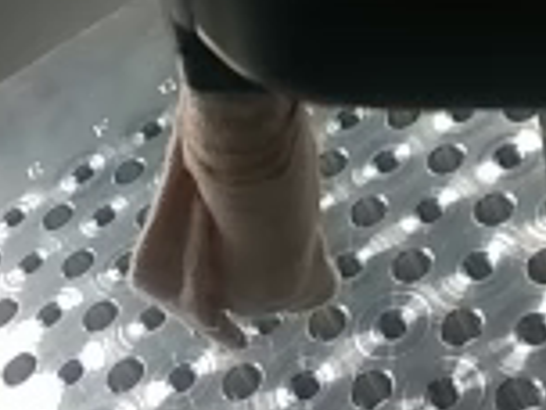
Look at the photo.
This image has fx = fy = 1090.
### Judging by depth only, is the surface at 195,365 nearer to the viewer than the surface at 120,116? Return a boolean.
True

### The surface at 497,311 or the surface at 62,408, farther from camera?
surface at 62,408

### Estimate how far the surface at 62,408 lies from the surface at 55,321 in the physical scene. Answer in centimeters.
2.5

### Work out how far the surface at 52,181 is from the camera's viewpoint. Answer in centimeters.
28.5

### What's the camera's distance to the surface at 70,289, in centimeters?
25.5

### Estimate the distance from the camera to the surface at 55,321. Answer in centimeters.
24.9

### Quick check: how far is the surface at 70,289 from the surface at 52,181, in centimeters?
4.1

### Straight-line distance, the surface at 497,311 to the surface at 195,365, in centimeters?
6.3

